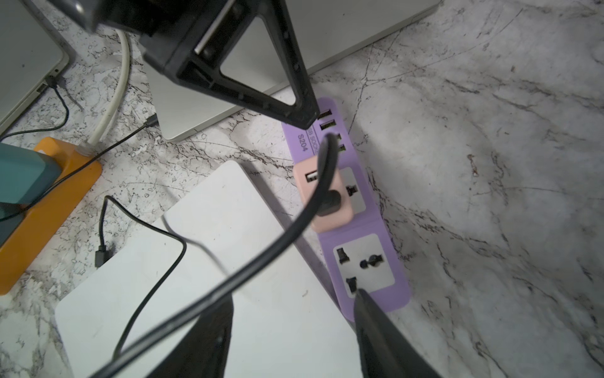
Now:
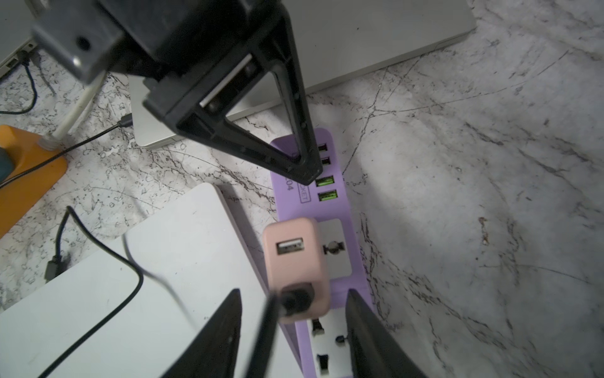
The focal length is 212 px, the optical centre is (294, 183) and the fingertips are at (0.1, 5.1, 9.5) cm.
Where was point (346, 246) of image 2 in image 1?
[358, 188]
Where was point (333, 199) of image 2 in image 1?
[342, 151]
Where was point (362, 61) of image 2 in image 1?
[351, 40]
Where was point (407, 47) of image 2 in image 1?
[387, 22]
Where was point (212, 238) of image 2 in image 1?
[241, 205]
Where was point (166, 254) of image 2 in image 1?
[203, 224]
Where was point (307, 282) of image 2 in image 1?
[334, 190]
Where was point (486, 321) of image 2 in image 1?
[484, 238]
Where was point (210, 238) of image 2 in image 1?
[239, 206]
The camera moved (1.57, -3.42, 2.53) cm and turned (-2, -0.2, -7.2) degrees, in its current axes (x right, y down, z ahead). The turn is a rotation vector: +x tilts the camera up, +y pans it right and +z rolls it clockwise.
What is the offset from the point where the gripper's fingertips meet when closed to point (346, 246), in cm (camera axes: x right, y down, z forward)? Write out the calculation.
Match in image 1: (358, 188)
Lens distortion: small
Without the rotation = (358, 188) rotated by (2, 0.2, 7.2) degrees = (358, 189)
Parallax in y = 189 - 246 = -57 px
Pixels from centre = 189 - 183 = 6 px
Depth = (focal length * move down - pixels from centre * move ahead) / parallax = (212 * (-3.42) - 6 * 2.53) / (-57) = (-725.04 - 15.18) / (-57) = -740.22 / (-57) = 13.0 cm
Right of the camera ~ 3.2 cm
Down from the camera ~ 3.6 cm
Offset = (right, down, depth) - fingertips = (3.2, 3.6, 13.0) - (0.1, 5.1, 9.5) = (3.1, -1.5, 3.5) cm
Between the fingers? no
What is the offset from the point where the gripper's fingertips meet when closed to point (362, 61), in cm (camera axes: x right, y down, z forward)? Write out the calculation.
Match in image 1: (351, 40)
Lens distortion: small, but non-square pixels can throw off triangulation
Depth by eye ~ 17.9 cm
Right of the camera ~ 5.8 cm
Down from the camera ~ -9.6 cm
Offset = (right, down, depth) - fingertips = (5.8, -9.6, 17.9) - (0.1, 5.1, 9.5) = (5.7, -14.7, 8.4) cm
Between the fingers? no
